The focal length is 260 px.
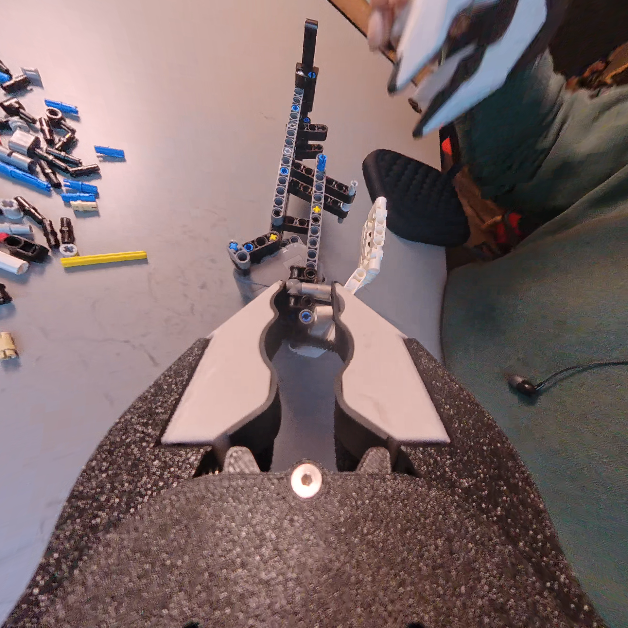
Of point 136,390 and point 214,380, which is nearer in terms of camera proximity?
point 214,380

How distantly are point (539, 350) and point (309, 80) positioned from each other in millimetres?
274

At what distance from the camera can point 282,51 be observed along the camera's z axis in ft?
1.054

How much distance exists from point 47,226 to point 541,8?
0.300 metres

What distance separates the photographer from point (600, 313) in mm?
200

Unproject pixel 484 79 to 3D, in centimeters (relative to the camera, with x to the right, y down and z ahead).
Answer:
(9.7, -13.3, 14.9)

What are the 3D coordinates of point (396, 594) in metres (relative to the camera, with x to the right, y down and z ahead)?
(0.012, 0.042, 0.039)

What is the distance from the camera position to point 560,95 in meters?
0.290

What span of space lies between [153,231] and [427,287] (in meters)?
0.278

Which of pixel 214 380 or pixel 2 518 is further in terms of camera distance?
pixel 2 518

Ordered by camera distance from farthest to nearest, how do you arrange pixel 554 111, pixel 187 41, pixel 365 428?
pixel 554 111 > pixel 187 41 > pixel 365 428

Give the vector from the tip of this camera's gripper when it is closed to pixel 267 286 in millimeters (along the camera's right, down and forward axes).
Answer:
(-26, -2, -2)

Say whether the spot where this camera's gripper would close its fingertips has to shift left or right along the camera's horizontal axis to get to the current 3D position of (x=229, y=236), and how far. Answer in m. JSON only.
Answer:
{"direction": "left", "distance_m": 0.065}

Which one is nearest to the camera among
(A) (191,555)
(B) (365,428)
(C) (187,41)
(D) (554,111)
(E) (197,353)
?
(A) (191,555)

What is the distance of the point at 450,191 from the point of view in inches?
15.15

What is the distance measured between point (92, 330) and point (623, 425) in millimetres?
329

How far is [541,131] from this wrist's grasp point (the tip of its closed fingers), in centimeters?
35.5

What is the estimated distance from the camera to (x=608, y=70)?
10.878 ft

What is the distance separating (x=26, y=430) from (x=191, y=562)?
0.132 m

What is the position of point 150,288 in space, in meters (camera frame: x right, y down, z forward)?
(-0.101, -0.016, 0.162)

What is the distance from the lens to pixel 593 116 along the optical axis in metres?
0.291

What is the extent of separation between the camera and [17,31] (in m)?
0.173

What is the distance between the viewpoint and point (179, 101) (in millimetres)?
221

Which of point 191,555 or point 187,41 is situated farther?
point 187,41

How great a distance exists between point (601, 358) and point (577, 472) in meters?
0.082

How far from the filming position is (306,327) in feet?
0.459

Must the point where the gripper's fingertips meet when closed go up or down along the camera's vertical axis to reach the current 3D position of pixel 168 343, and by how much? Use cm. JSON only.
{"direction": "down", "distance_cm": 3.2}
